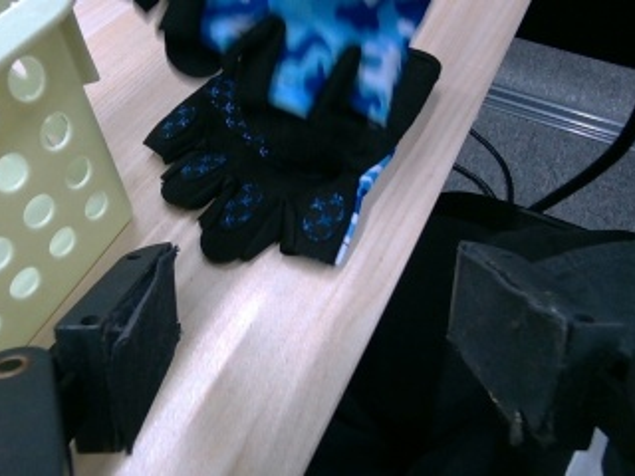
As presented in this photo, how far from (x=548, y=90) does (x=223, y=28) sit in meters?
1.25

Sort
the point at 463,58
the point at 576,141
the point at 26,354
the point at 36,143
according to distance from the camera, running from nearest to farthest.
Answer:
1. the point at 26,354
2. the point at 36,143
3. the point at 463,58
4. the point at 576,141

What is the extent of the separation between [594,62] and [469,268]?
4.722 ft

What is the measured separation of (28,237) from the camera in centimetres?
10.7

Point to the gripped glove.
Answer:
(312,48)

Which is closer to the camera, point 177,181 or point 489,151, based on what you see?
point 177,181

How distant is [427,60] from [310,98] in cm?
8.0

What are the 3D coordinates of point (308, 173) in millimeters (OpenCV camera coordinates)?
(-4, -24, 159)

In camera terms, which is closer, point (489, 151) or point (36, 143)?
point (36, 143)

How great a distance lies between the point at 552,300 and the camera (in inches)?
2.88

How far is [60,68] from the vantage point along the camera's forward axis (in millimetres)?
95

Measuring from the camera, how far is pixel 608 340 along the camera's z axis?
0.07 metres

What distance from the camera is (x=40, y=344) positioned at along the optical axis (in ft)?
0.41

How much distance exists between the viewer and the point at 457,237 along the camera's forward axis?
0.29 metres

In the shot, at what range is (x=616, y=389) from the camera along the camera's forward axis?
0.07 meters

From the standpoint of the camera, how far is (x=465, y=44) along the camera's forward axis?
0.722ft

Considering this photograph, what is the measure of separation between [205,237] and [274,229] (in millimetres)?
24

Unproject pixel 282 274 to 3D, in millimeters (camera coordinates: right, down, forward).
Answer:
(-12, 12, 145)
